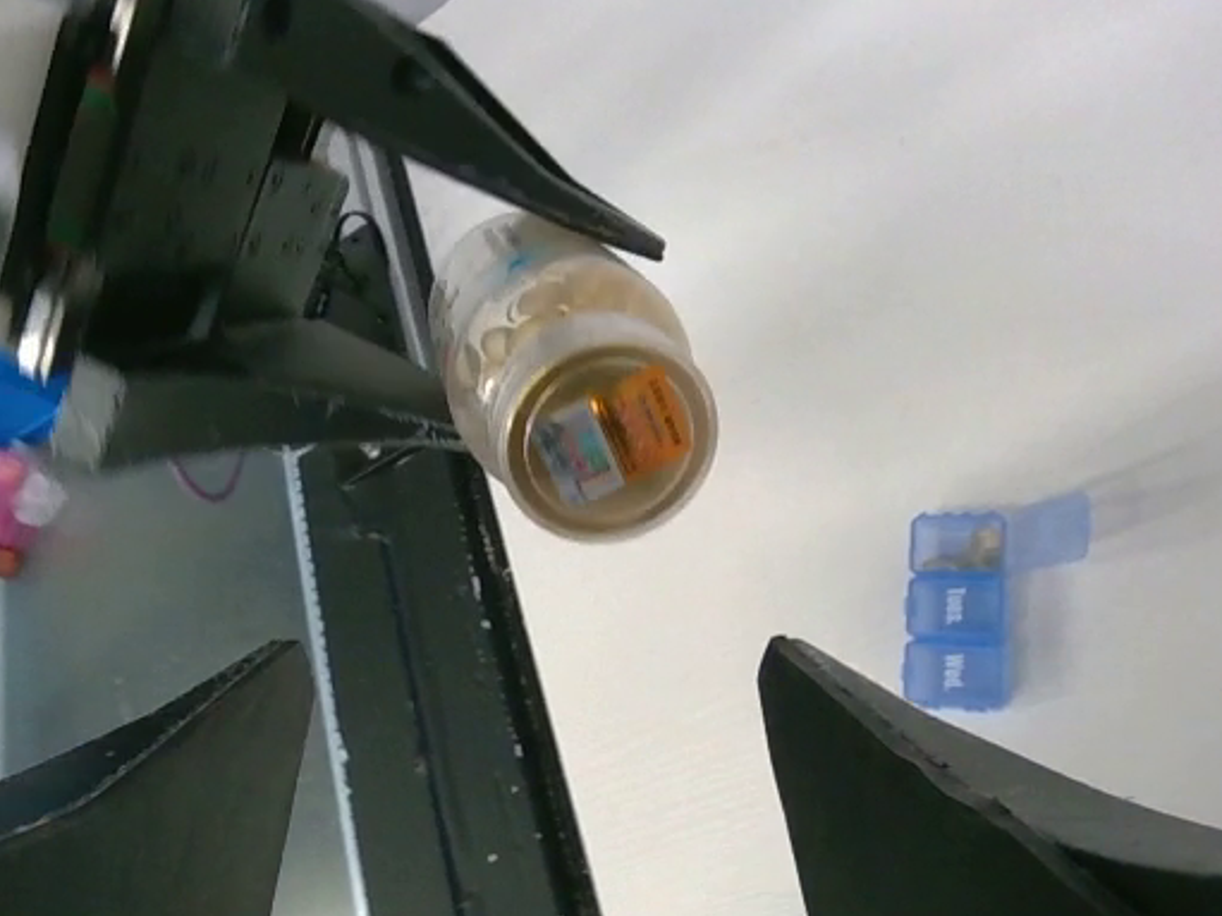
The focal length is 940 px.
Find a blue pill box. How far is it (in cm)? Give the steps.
Pixel: (948, 678)
Edges: (955, 708), (957, 641)
Span in the image = √((957 - 955)² + (708 - 641)²) = 67 px
Physical span ≈ 2.8 cm
Distance from the camera = focal length × physical span / span in the image = 940 × 2.8 / 67 = 39.3 cm
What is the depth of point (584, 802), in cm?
48.3
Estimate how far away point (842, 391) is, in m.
0.474
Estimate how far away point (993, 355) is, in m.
0.440
